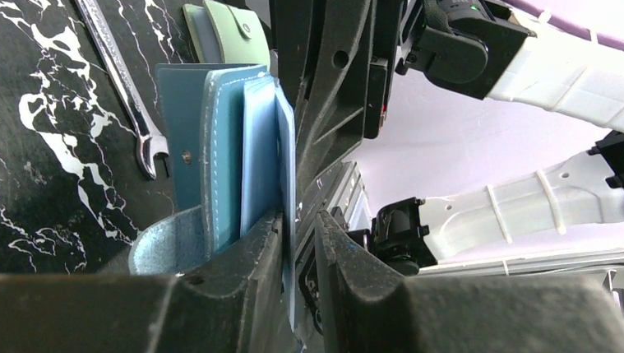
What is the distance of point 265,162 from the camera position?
0.427ft

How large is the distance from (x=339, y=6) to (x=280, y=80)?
0.046 m

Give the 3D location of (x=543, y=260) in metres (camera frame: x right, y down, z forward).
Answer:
(0.459, 0.166, 0.708)

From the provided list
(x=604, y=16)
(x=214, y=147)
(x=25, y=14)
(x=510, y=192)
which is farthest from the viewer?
(x=604, y=16)

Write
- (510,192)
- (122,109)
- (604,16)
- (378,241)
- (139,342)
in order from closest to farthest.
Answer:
1. (139,342)
2. (122,109)
3. (510,192)
4. (378,241)
5. (604,16)

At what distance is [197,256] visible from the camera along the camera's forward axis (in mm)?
124

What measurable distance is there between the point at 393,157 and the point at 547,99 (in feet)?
1.487

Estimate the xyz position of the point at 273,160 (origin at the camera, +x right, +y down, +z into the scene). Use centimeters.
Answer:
(-1.5, -0.6, 13.6)

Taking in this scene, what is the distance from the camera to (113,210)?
0.217 m

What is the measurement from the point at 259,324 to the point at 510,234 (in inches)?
15.66

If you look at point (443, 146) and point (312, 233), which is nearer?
point (312, 233)

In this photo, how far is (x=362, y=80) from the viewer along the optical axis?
204mm

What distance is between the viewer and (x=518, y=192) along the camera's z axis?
0.391 metres

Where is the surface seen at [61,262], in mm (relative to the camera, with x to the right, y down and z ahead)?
(-131, 45, 182)

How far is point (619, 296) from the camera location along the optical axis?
64.6 centimetres

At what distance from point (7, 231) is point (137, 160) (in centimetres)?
9.0

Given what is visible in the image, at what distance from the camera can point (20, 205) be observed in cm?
17.0

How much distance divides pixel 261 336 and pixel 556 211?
0.388 meters

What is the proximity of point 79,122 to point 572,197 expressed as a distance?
434 millimetres

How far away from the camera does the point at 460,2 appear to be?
0.252 m

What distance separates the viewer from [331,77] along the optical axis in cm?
18.0

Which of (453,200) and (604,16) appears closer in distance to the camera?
(453,200)
